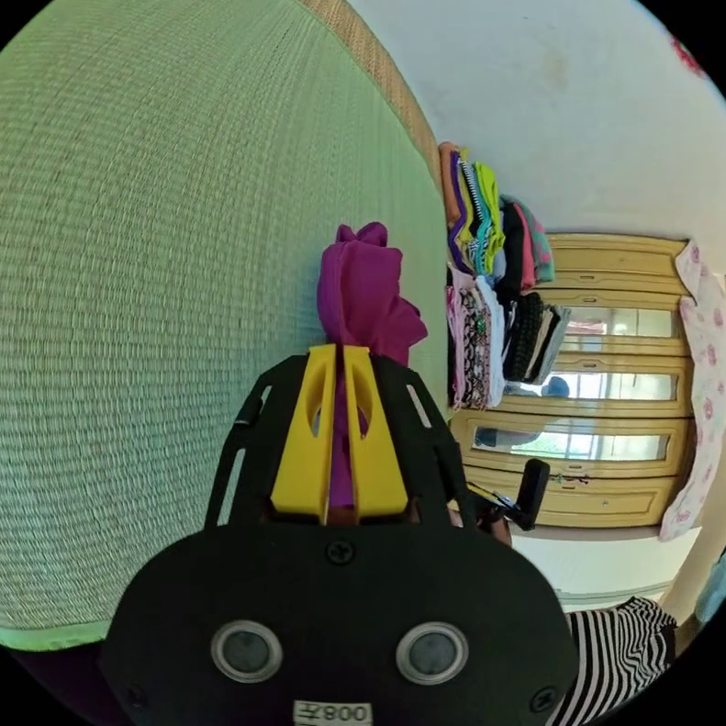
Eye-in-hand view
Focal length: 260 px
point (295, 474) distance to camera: 68 mm.
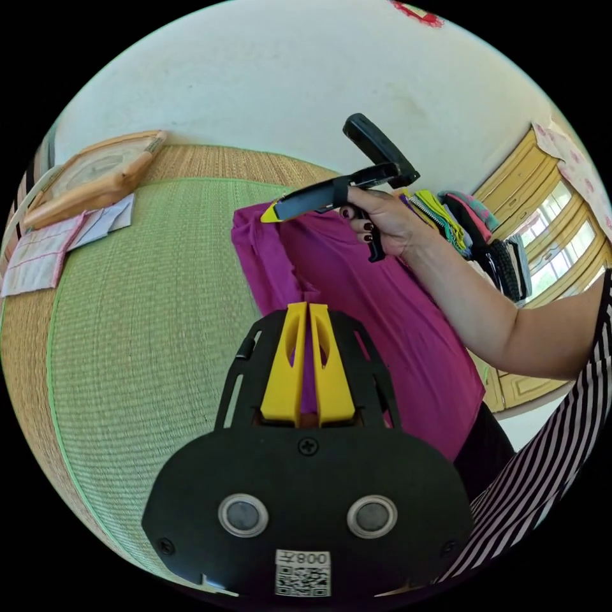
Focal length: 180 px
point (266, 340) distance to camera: 92 mm.
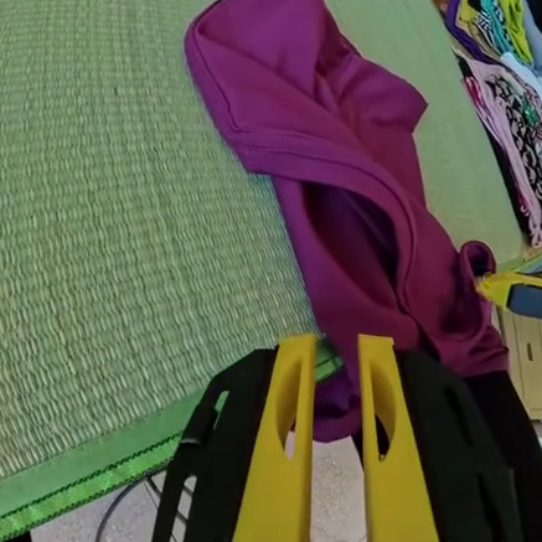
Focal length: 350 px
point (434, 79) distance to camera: 558 mm.
